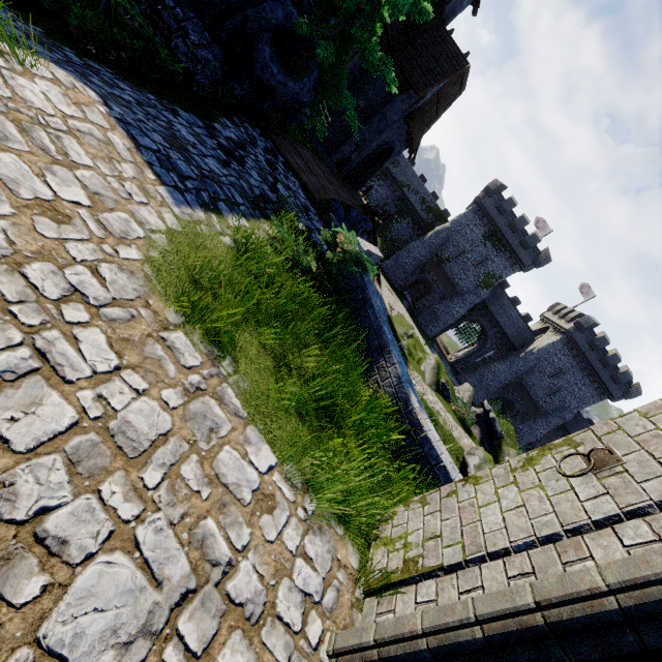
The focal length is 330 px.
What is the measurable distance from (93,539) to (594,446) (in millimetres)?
3523

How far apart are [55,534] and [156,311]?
1727 millimetres

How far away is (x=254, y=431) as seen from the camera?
2.96 metres

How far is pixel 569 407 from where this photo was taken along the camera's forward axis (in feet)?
142

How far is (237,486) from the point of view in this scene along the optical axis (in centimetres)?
250

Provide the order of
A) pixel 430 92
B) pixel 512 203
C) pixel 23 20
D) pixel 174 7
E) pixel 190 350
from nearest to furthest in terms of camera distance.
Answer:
pixel 190 350 < pixel 23 20 < pixel 174 7 < pixel 430 92 < pixel 512 203

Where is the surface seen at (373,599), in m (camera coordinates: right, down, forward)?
(0.36, 2.28, 2.81)

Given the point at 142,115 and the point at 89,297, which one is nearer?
the point at 89,297

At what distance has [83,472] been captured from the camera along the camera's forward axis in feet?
5.86

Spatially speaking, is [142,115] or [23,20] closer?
[142,115]

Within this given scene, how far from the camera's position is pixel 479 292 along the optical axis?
1693 inches

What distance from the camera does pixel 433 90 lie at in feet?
59.0

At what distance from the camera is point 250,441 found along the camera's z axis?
9.40ft

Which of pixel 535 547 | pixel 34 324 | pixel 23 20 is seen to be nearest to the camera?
pixel 34 324

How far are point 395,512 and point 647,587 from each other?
2.25 meters

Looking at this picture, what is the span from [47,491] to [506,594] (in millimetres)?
2537

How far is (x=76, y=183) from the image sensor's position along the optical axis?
114 inches

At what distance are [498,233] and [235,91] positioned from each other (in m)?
39.5

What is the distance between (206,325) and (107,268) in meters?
0.91

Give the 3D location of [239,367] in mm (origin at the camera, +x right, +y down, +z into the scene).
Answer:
(-908, 364, 3283)

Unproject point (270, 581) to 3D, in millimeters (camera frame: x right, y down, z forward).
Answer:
(-418, 1733, 2287)

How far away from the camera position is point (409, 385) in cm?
541

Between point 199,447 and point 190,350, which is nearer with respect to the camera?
point 199,447
